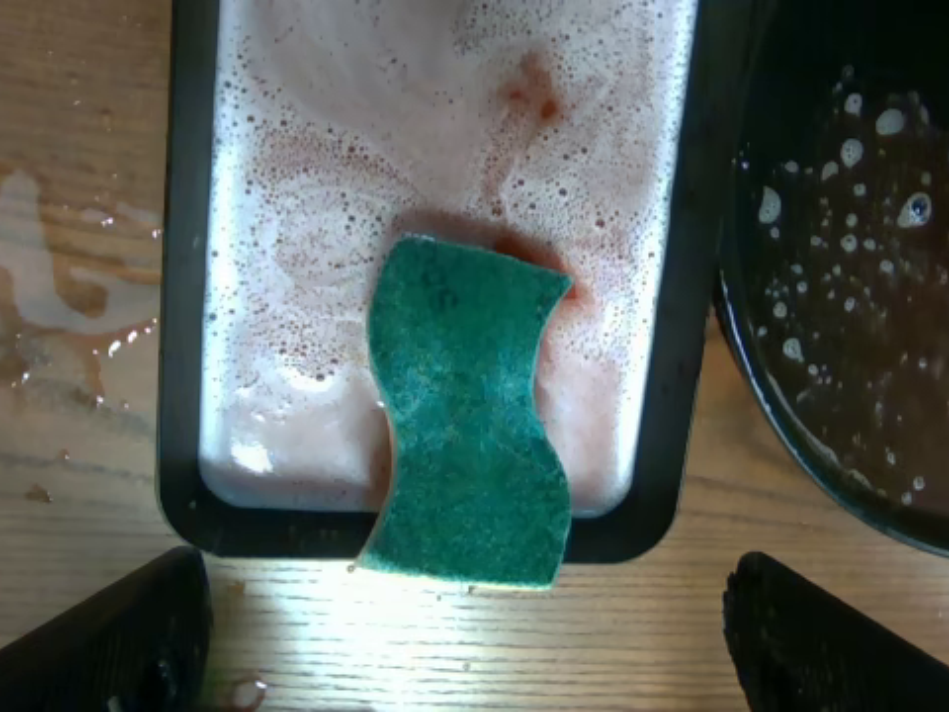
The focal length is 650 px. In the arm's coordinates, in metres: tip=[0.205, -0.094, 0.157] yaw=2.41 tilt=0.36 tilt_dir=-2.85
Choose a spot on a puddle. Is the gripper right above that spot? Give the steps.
Puddle: pixel (10, 250)
Where the gripper would land: (394, 396)
Error right in the image ≈ -0.134 m
Error up in the image ≈ 0.050 m
Image right, in the arm's axes = (cos(yaw), sin(yaw)) = (cos(2.41), sin(2.41)) = (-0.744, 0.668)
Image up, in the arm's axes = (-sin(yaw), cos(yaw)) = (-0.668, -0.744)
Move = error right * image right + error up * image up = -0.134 * (-0.744, 0.668) + 0.050 * (-0.668, -0.744) = (0.066, -0.127) m
Goal = tip + move = (0.205, -0.094) + (0.066, -0.127) = (0.271, -0.221) m
Length of the move = sqrt(0.066^2 + (-0.127)^2) = 0.143 m
Lined up (within 0.02 m)? 0.143 >= 0.02, so no
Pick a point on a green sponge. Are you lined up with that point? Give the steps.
Green sponge: pixel (469, 404)
Where the gripper would land: (394, 396)
Error right in the image ≈ 0.026 m
Error up in the image ≈ -0.004 m
Image right, in the arm's axes = (cos(yaw), sin(yaw)) = (cos(2.41), sin(2.41)) = (-0.744, 0.668)
Image up, in the arm's axes = (-sin(yaw), cos(yaw)) = (-0.668, -0.744)
Move = error right * image right + error up * image up = 0.026 * (-0.744, 0.668) + (-0.004) * (-0.668, -0.744) = (-0.017, 0.020) m
Goal = tip + move = (0.205, -0.094) + (-0.017, 0.020) = (0.188, -0.074) m
Length of the move = sqrt((-0.017)^2 + 0.020^2) = 0.026 m
Lined up (within 0.02 m)? 0.026 >= 0.02, so no
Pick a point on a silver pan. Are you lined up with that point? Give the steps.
Silver pan: pixel (188, 297)
Where the gripper would land: (394, 396)
Error right in the image ≈ -0.072 m
Error up in the image ≈ 0.034 m
Image right, in the arm's axes = (cos(yaw), sin(yaw)) = (cos(2.41), sin(2.41)) = (-0.744, 0.668)
Image up, in the arm's axes = (-sin(yaw), cos(yaw)) = (-0.668, -0.744)
Move = error right * image right + error up * image up = -0.072 * (-0.744, 0.668) + 0.034 * (-0.668, -0.744) = (0.031, -0.073) m
Goal = tip + move = (0.205, -0.094) + (0.031, -0.073) = (0.236, -0.167) m
Length of the move = sqrt(0.031^2 + (-0.073)^2) = 0.079 m
Lined up (within 0.02 m)? 0.079 >= 0.02, so no
